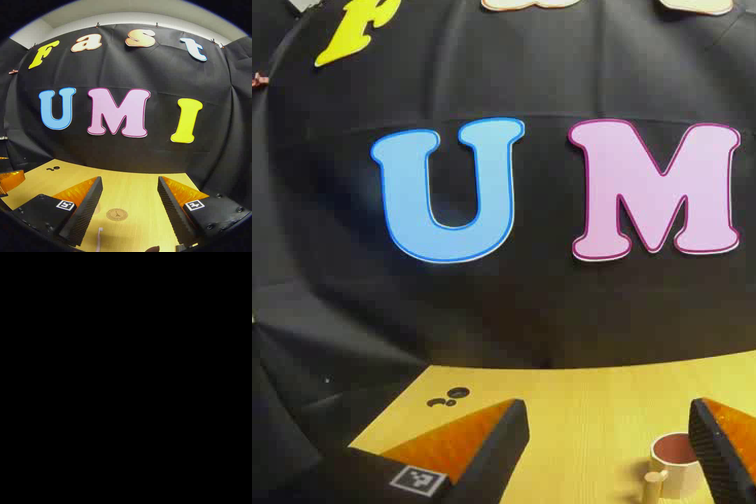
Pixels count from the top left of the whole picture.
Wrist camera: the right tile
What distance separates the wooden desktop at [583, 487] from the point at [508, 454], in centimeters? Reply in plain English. The direct distance between the wooden desktop at [583, 487] and the point at [508, 454] works out to 38.0 centimeters.
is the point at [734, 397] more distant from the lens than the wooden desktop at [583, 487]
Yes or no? yes
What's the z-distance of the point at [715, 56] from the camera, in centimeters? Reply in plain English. The range from the camera to the point at [715, 56] is 48.0 centimeters.
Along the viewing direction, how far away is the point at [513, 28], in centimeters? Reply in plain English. Measured from the camera, the point at [513, 28] is 55.7 centimeters away.
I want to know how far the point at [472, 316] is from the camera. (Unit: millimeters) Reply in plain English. From the viewpoint of this photo, the point at [472, 316] is 728 millimeters away.
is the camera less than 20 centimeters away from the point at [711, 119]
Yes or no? no
